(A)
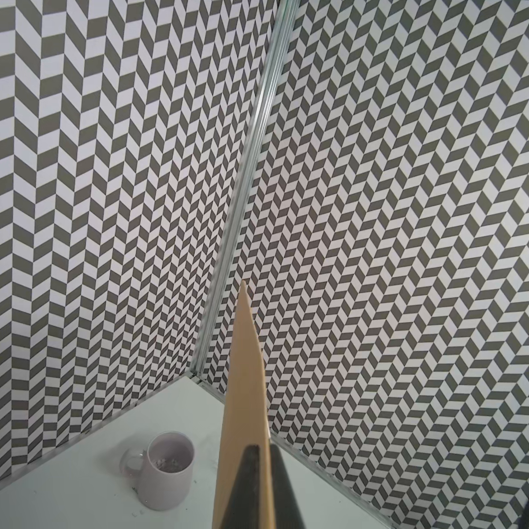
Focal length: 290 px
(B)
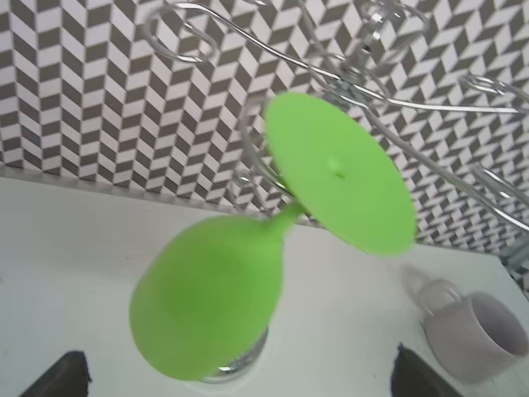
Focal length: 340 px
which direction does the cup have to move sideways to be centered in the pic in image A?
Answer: Right
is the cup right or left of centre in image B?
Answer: Right
